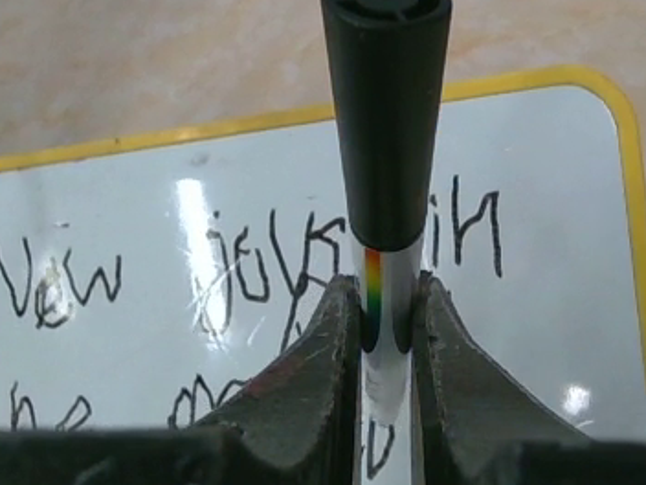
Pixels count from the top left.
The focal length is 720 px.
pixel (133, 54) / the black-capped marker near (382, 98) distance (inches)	21.7
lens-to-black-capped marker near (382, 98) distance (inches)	3.0
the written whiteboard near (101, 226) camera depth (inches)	10.7
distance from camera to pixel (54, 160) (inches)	11.0
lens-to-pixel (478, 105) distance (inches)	8.3
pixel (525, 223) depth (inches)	8.2
